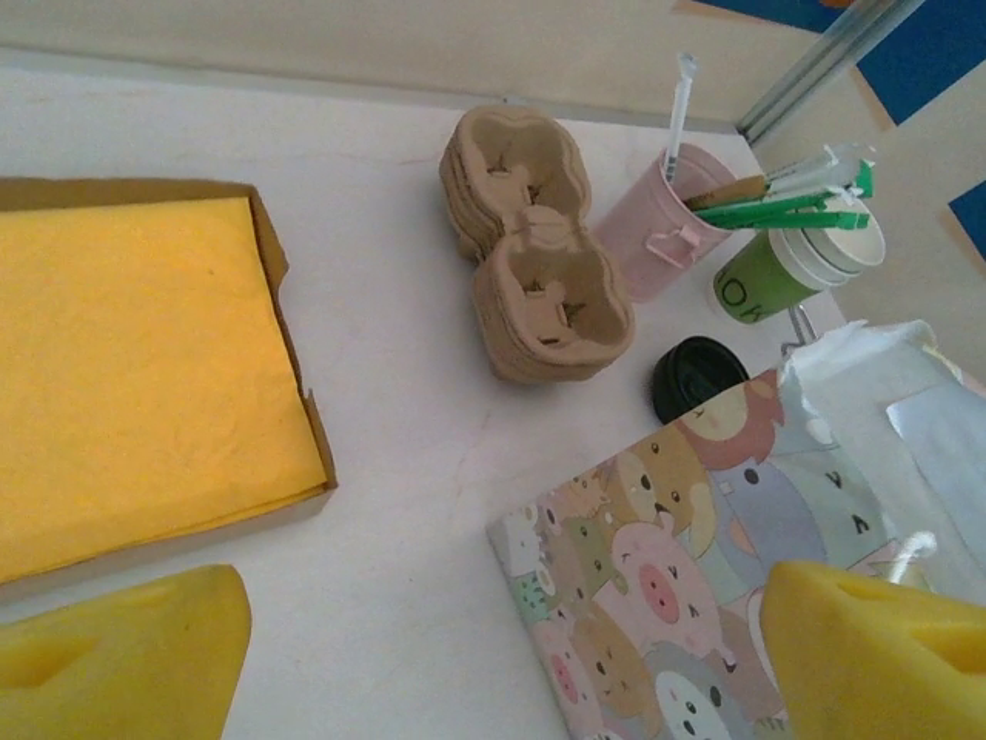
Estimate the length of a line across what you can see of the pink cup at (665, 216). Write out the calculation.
Real span ~ 8.2 cm
Edges: (638, 182), (699, 258)
Span in pixels = sqrt((699 - 638)**2 + (258 - 182)**2) = 97 px
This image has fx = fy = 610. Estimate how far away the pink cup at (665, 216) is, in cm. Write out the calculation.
Distance = focal length * real span / span in pixels = 610 * 8.2 / 97 = 51.6 cm
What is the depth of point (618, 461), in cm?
28.2
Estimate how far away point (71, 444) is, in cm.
31.3
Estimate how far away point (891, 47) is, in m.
0.704
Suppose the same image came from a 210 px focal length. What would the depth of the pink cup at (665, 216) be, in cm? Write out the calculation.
Distance = focal length * real span / span in pixels = 210 * 8.2 / 97 = 17.8 cm
